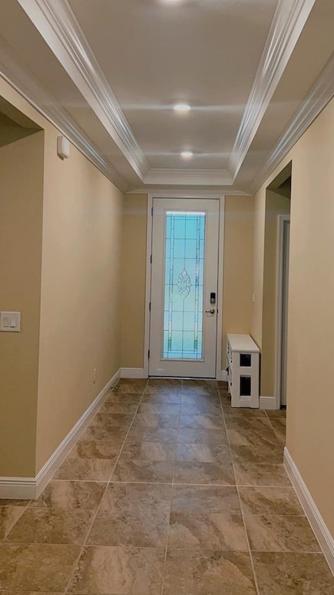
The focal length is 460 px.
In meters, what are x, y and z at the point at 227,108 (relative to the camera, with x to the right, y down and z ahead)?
(0.42, -1.33, 3.12)

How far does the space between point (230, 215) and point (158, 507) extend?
3.68 m

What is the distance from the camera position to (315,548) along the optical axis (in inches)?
95.8

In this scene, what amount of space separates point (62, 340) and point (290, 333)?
1.61 metres

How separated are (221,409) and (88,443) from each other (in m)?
1.49

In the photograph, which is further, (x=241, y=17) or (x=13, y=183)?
(x=13, y=183)

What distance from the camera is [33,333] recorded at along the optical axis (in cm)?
278

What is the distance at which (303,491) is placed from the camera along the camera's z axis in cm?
283

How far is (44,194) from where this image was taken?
273 centimetres

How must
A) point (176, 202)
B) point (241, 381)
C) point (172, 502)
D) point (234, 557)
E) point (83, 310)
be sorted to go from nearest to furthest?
point (234, 557), point (172, 502), point (83, 310), point (241, 381), point (176, 202)

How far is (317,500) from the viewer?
8.30 feet

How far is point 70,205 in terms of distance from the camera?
332cm

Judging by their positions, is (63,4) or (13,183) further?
(13,183)

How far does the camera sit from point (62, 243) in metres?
3.17

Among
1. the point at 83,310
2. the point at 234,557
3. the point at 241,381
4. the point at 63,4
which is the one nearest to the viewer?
the point at 63,4

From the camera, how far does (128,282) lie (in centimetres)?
586

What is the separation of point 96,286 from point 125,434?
4.39 feet

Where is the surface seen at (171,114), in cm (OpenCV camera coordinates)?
(4, -135, 329)

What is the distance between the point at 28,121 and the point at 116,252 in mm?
2890

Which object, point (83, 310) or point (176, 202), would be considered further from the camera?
point (176, 202)

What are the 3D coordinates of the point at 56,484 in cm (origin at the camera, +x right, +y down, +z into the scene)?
(-71, 120, 309)

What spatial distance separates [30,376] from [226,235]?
3.47 metres

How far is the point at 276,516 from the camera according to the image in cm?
274
